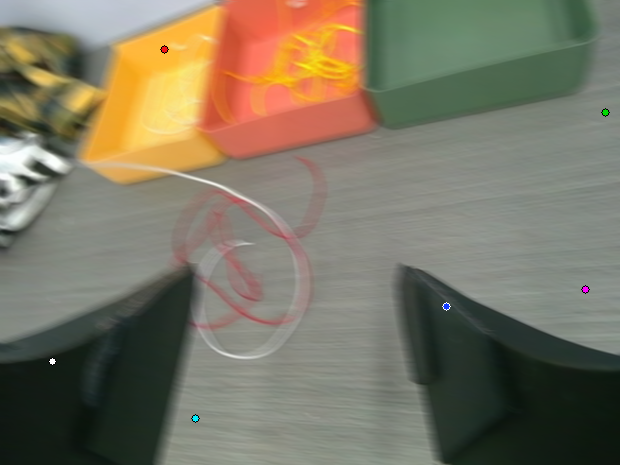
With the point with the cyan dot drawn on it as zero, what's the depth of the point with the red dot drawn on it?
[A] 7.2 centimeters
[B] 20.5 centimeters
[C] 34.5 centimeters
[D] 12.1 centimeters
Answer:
B
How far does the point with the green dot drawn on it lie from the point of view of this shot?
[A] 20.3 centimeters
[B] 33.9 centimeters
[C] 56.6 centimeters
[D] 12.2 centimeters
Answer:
B
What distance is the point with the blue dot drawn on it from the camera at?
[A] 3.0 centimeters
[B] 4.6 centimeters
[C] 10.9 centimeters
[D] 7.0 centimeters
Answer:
C
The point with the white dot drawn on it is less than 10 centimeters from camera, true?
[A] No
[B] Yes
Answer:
B
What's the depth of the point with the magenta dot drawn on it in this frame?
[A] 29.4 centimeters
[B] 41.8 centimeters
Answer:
A
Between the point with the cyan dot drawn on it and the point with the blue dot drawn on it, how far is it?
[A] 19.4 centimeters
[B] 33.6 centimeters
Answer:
B
